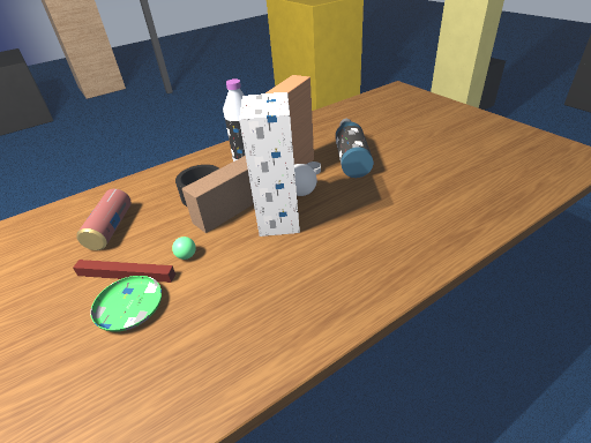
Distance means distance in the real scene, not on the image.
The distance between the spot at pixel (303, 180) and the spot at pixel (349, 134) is 18.6 cm.
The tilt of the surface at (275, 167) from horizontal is 90°.
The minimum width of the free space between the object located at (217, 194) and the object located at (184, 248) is 4.4 cm.
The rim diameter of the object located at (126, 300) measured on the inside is 10.4 cm.
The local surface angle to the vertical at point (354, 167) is 0°.
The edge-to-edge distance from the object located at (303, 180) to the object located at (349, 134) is 6.6 cm.
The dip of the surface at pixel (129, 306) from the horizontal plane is 0°.
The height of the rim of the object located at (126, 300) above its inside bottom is 1.2 cm.
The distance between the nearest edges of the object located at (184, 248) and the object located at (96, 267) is 2.4 cm.
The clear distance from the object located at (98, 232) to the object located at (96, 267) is 4.1 cm.
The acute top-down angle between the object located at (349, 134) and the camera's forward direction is 2°.
